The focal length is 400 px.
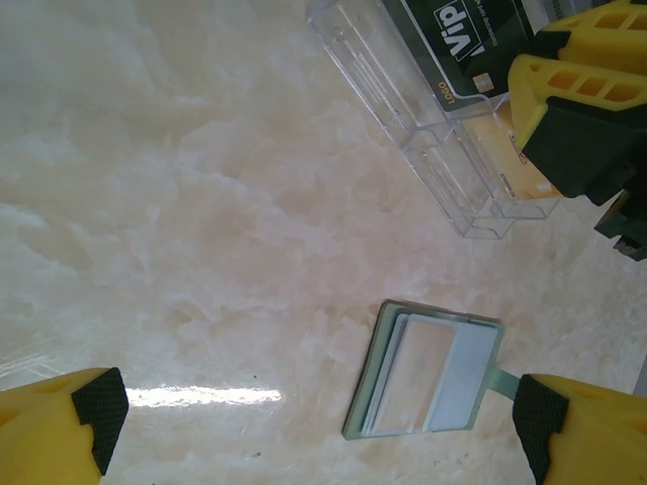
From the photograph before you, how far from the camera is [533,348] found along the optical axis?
1.365ft

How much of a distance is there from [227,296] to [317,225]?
0.220 ft

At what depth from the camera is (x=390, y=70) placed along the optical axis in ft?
0.802

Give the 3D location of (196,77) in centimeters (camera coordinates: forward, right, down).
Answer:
(18.6, -5.7, -7.9)

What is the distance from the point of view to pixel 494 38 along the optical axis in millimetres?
202

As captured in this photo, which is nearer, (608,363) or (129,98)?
(129,98)

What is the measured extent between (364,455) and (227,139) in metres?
0.253

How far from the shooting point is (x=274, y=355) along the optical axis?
242 millimetres

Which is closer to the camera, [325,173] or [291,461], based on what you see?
[325,173]

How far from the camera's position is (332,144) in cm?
23.3

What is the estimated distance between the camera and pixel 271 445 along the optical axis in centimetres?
25.5

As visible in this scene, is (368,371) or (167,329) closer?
(167,329)

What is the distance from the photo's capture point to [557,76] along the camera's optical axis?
6.75 inches

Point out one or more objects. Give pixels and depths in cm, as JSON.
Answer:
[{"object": "table", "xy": [183, 202], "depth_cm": 19.5}, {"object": "card holder", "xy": [366, 377], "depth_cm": 28.0}]

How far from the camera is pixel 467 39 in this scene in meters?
0.206

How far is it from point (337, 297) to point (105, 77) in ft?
0.570

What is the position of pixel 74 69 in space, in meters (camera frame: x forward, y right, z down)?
(0.161, -0.099, -0.072)
